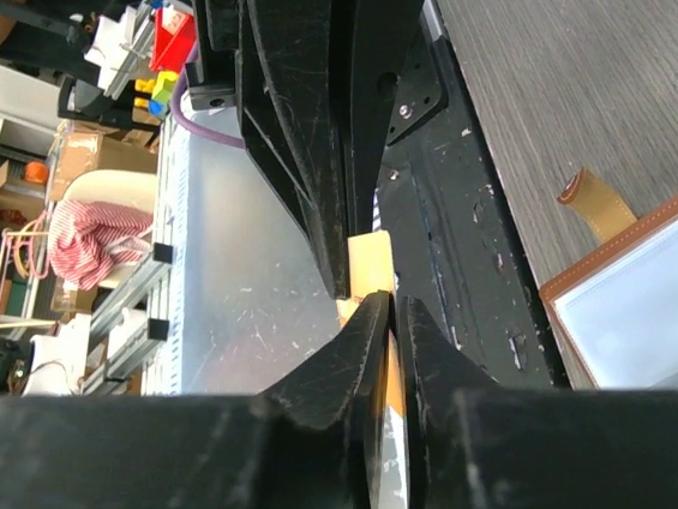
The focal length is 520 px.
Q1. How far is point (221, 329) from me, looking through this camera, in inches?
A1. around 23.4 in

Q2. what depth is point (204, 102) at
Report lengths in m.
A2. around 0.207 m

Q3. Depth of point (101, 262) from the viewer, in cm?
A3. around 161.8 cm

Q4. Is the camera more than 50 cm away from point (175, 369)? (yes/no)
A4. yes

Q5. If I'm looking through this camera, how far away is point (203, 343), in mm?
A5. around 620 mm

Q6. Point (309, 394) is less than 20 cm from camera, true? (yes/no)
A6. yes

